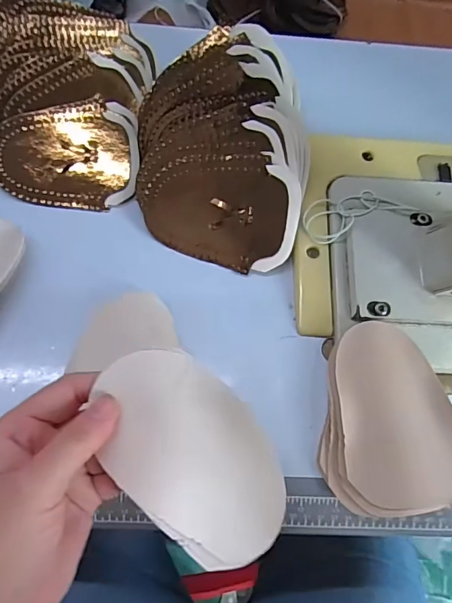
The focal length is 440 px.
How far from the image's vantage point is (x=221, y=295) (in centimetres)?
37.2

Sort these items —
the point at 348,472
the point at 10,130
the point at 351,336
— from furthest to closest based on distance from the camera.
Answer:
the point at 10,130, the point at 351,336, the point at 348,472

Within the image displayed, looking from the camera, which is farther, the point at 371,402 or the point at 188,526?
the point at 371,402

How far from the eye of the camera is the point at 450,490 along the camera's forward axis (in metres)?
0.304

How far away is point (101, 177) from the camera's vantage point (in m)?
0.400

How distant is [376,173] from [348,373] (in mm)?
199

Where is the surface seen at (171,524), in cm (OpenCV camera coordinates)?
(-2.6, 10.9, 21.4)

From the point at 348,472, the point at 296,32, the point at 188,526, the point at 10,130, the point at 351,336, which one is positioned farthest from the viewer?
the point at 296,32

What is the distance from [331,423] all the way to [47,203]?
0.305 meters

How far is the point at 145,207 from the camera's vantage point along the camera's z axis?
0.383m

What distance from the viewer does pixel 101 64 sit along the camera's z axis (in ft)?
1.361

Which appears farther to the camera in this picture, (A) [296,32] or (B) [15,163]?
(A) [296,32]

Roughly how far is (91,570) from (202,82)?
0.459 metres

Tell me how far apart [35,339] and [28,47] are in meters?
0.267

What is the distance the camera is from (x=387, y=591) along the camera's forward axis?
16.51 inches

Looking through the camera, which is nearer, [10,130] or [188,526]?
[188,526]

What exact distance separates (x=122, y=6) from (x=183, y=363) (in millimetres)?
654

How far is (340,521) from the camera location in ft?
1.036

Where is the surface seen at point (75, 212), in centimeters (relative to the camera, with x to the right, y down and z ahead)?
(-13.4, -8.0, 39.1)

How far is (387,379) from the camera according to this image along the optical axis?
33.0cm

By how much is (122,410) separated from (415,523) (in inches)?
9.45

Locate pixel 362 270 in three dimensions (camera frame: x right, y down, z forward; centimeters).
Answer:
(11.5, -2.6, 36.8)

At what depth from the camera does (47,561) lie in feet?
0.622
